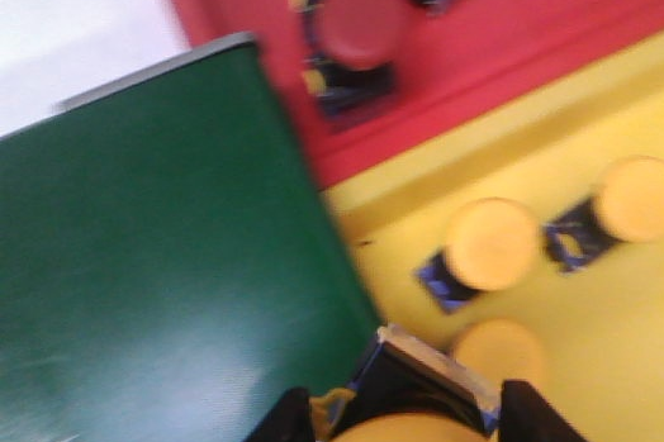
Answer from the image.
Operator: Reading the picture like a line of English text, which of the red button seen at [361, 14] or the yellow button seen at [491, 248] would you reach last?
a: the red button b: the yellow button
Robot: b
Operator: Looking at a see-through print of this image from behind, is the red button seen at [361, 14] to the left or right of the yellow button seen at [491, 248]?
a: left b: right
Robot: b
